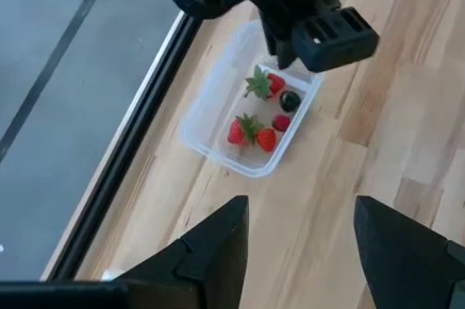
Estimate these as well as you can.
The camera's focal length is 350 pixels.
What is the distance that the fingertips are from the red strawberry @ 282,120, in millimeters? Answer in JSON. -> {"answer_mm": 314}
